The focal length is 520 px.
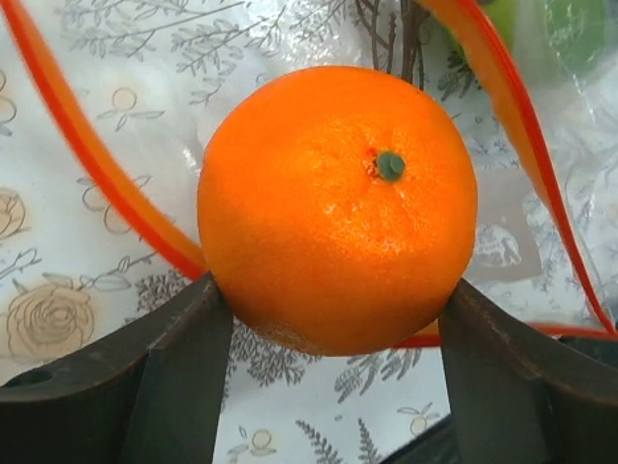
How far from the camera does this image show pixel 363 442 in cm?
22.4

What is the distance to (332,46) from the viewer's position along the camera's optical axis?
0.711ft

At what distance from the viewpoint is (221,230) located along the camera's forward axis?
118 millimetres

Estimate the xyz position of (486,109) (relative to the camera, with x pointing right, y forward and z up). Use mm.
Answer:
(86, 245, 60)

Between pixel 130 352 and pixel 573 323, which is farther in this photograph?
pixel 573 323

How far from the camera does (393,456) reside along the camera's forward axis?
23.0 cm

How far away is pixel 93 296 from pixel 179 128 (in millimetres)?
68

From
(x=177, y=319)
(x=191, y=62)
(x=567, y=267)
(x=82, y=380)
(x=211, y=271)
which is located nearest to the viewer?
(x=82, y=380)

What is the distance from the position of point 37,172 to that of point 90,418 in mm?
138

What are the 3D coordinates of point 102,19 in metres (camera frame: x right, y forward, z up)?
(-0.073, 0.186, 0.076)

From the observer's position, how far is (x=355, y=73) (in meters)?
0.125

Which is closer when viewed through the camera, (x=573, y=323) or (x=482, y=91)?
(x=482, y=91)

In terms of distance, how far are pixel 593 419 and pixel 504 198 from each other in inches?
8.15

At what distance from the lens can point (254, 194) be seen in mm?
112

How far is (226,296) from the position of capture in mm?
128

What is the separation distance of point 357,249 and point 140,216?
10.9 centimetres

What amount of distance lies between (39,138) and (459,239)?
145 millimetres

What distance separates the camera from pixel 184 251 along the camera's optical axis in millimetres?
195

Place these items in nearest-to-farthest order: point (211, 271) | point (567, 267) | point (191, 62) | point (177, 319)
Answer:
point (177, 319), point (211, 271), point (191, 62), point (567, 267)

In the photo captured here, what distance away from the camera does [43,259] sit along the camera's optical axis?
18.1cm

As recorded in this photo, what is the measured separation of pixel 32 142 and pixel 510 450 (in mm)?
172

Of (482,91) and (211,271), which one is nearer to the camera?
(211,271)

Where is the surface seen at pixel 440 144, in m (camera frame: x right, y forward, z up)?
(0.031, 0.120, 0.020)
